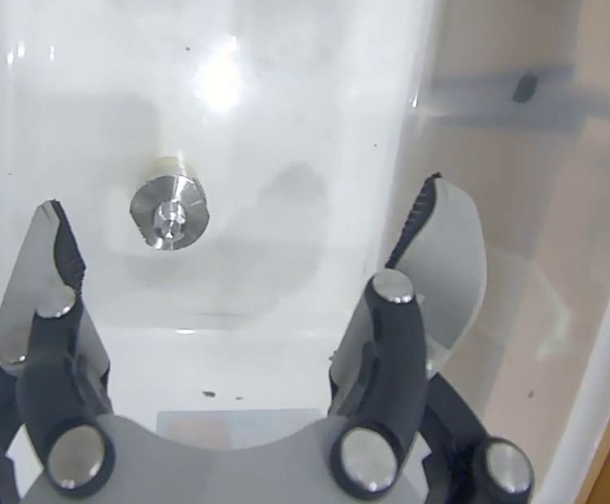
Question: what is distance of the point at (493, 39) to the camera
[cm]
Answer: 13.9 cm

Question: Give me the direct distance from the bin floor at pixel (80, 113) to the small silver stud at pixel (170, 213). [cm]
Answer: 6.9 cm

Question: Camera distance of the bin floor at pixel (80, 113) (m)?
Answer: 0.137 m

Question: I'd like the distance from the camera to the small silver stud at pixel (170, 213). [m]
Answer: 0.112 m

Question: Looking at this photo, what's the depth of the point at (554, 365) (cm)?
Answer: 12.6 cm

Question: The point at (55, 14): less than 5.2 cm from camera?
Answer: no

